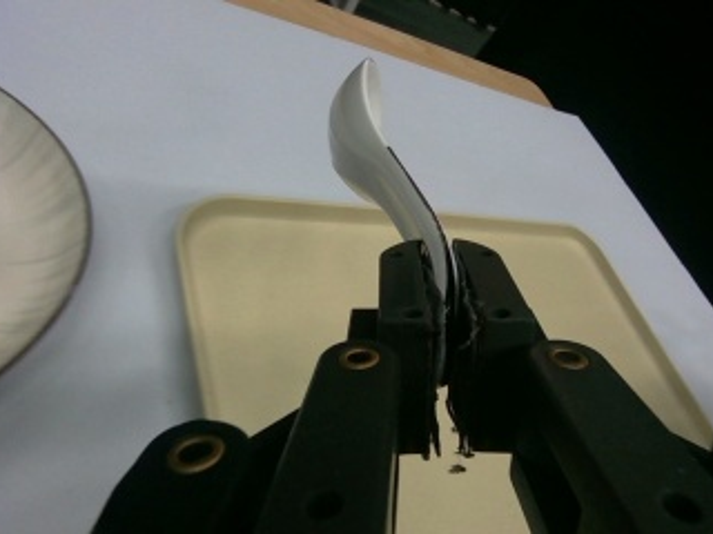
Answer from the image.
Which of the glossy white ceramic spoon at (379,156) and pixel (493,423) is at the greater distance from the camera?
the glossy white ceramic spoon at (379,156)
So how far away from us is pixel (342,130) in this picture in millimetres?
about 131 mm
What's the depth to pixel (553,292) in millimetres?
about 383 mm
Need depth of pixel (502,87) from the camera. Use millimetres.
about 629 mm
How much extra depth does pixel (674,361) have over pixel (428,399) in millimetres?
about 336 mm
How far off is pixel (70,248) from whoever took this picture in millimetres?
about 196 mm
